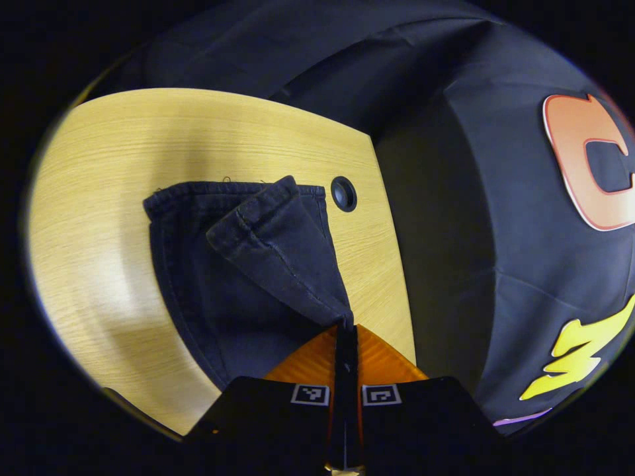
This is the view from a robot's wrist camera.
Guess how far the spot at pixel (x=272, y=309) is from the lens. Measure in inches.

Roughly 6.6 in.

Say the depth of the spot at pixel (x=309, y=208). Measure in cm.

It's 22.5 cm away.

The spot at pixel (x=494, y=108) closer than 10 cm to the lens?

No

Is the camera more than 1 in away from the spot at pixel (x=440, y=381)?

Yes

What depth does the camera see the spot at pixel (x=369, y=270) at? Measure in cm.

Around 30.1 cm.

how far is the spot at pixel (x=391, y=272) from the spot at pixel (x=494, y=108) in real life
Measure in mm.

373 mm or so.

